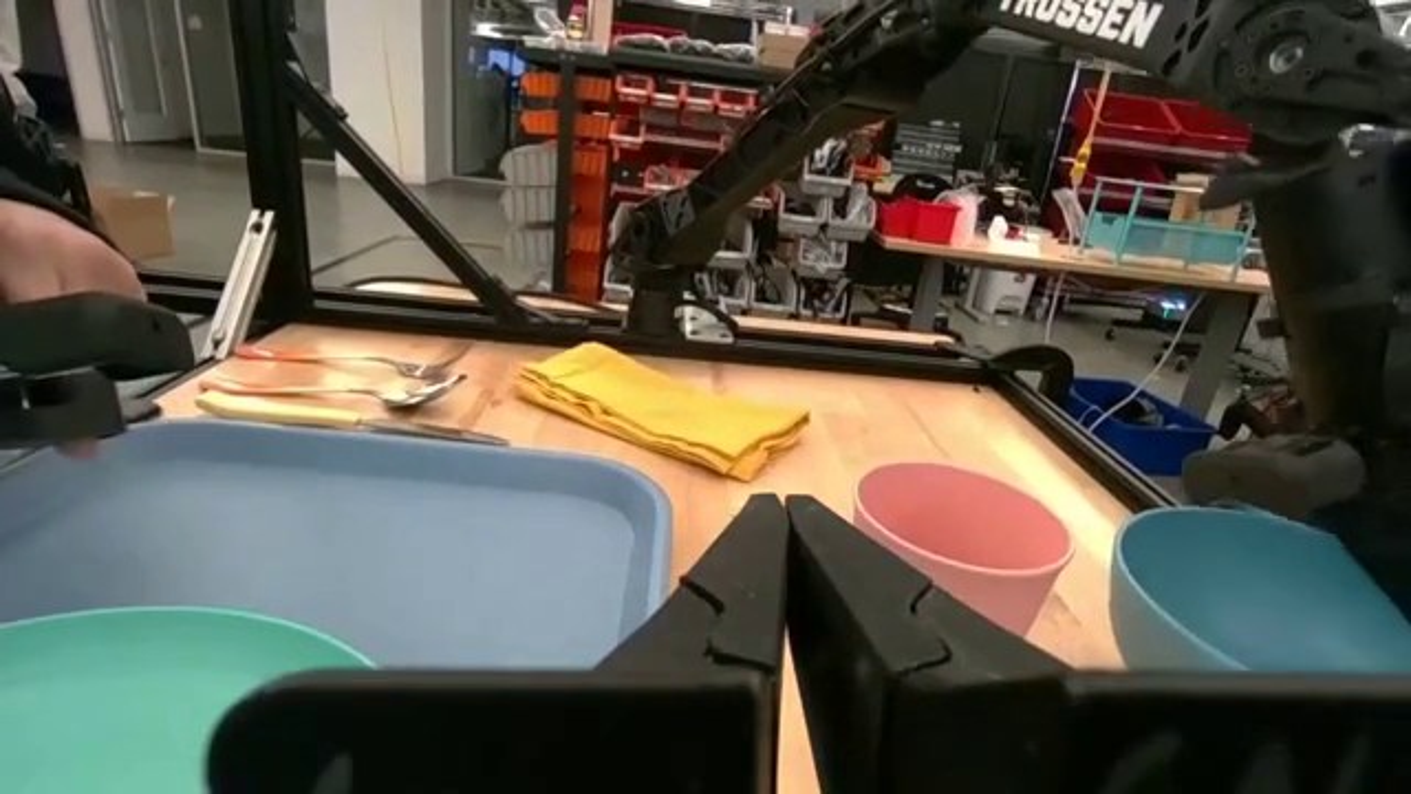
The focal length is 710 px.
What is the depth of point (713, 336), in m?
0.752
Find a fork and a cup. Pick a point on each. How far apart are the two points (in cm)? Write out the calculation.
Fork: at (419, 371), depth ≈ 62.1 cm
Cup: at (957, 521), depth ≈ 30.1 cm
Gap across the image ≈ 36.6 cm
Depth gap = 62.1 - 30.1 = 32.0 cm
Straight-line distance = √(gap across the image² + depth gap²) = √(36.6² + 32.0²) = 48.6 cm
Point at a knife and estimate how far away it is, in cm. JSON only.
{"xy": [340, 417], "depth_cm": 50.7}
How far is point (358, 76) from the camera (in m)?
4.516
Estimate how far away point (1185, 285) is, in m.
2.391
